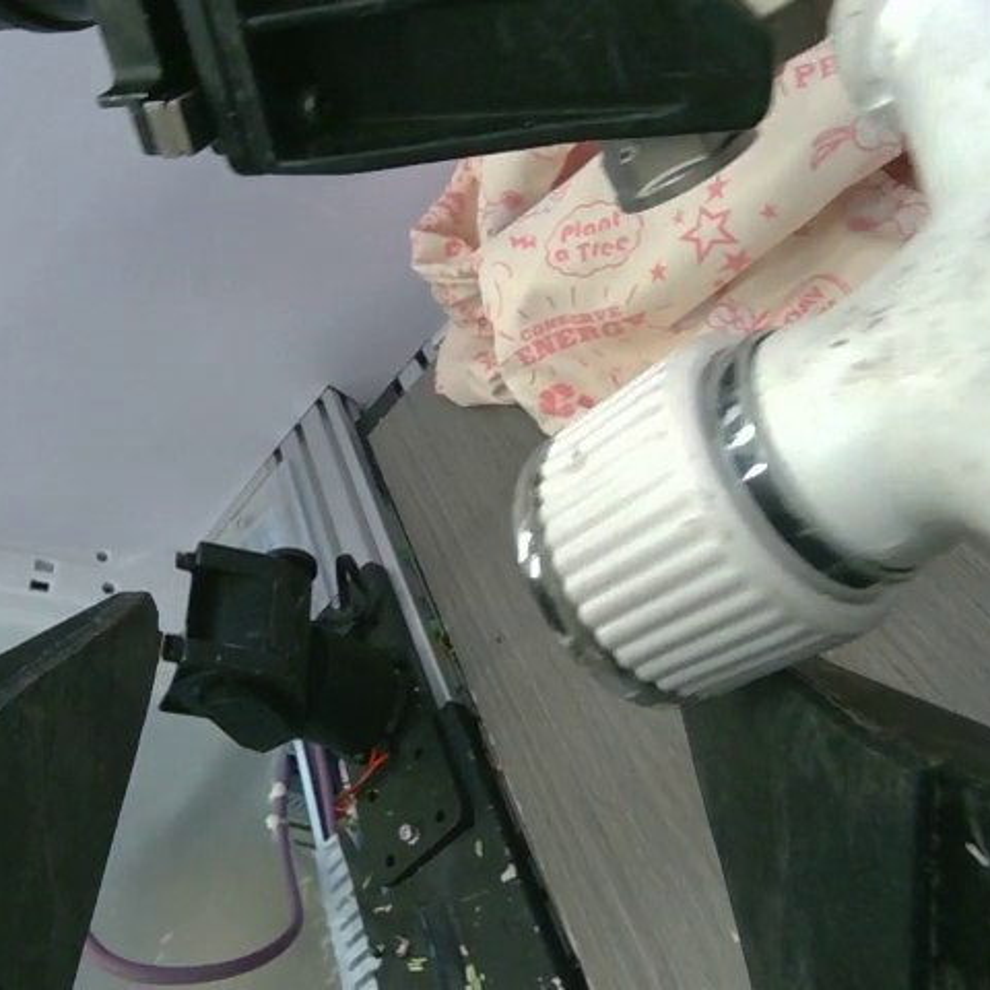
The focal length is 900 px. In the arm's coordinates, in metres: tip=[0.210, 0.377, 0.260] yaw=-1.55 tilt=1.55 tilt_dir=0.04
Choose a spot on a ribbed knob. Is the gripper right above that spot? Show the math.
Ribbed knob: at (677, 537)
Where the gripper would land: (941, 896)
Error right in the picture ~ 0.062 m (measured in the arm's xy plane; from this camera angle, the point appears left of the landing spot)
Error up in the picture ~ -0.030 m (measured in the arm's xy plane; from this camera angle, the point appears above the landing spot)
Picture right, in the arm's axes = (cos(yaw), sin(yaw)) = (cos(-1.55), sin(-1.55)) = (0.021, -1.000)
Picture up, in the arm's axes = (-sin(yaw), cos(yaw)) = (1.000, 0.021)
Move = error right * picture right + error up * picture up = 0.062 * (0.021, -1.000) + (-0.030) * (1.000, 0.021) = (-0.029, -0.063) m
New position = tip + move = (0.210, 0.377) + (-0.029, -0.063) = (0.181, 0.314) m
Length of the move = sqrt((-0.029)**2 + (-0.063)**2) = 0.069 m
Lined up (within 0.02 m)? 0.069 >= 0.02, so no
